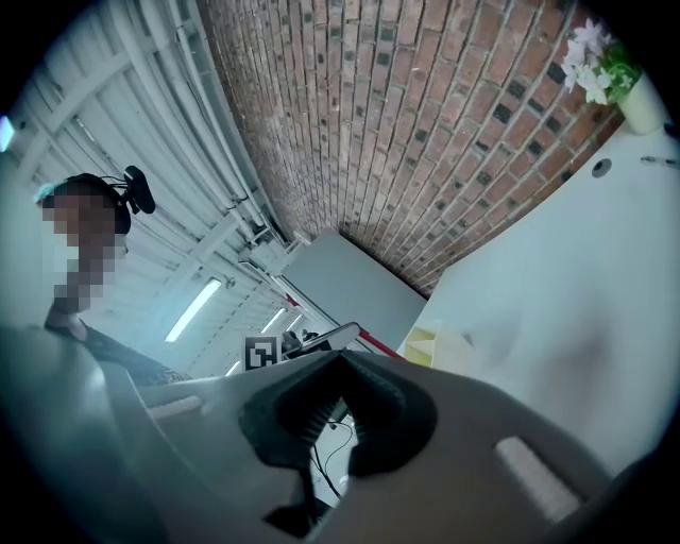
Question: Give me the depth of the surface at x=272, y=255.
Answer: 2.63m

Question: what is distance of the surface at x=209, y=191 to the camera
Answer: 1.43m

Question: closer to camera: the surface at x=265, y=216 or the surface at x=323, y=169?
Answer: the surface at x=323, y=169

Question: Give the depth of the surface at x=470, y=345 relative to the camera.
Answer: 0.27m

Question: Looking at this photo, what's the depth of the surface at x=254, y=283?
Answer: 3.25m

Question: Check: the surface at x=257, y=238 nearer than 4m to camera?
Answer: yes

